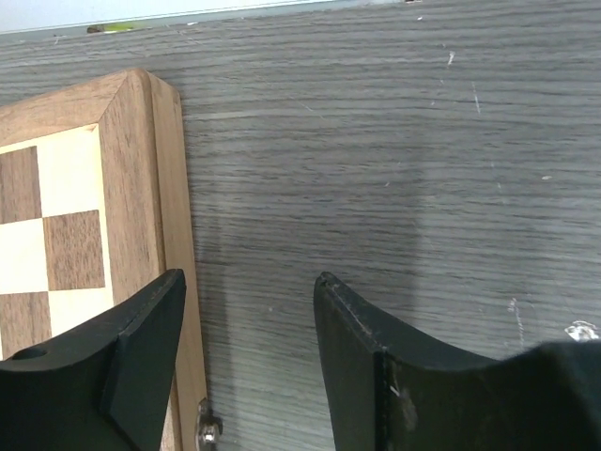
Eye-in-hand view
the board at x=47, y=180 distance from fingertips ... 0.089 m
